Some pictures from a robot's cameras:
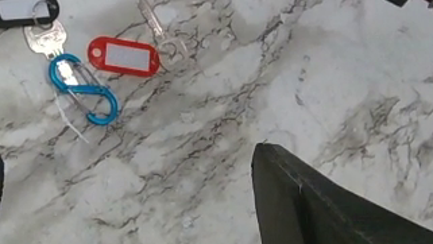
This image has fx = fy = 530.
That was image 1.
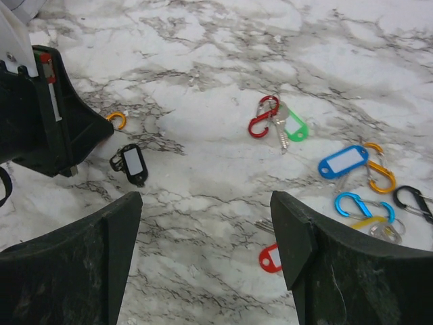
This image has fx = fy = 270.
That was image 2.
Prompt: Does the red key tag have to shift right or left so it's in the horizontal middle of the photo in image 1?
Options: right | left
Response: right

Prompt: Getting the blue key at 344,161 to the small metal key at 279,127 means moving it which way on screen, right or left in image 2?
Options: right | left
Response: left

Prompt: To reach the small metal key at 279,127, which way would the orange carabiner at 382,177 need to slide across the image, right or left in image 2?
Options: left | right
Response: left

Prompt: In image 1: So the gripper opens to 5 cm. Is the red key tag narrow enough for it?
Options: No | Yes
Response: Yes

